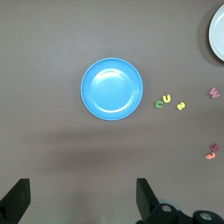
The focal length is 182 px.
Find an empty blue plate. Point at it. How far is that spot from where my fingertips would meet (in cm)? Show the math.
Where the fingertips would meet: pixel (83, 182), depth ≈ 16.4 cm
Empty blue plate: pixel (112, 89), depth ≈ 59.1 cm
Ahead = object depth - fingertip depth = 59.1 - 16.4 = 42.7 cm
Right of the fingertips ≈ 6.6 cm
Down from the fingertips ≈ -14.3 cm
Distance = √(ahead² + right² + down²) = √(42.7² + 6.6² + (-14.3)²) = 45.5 cm
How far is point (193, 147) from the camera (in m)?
0.630
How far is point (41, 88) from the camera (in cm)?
59.3
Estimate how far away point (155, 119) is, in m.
0.614
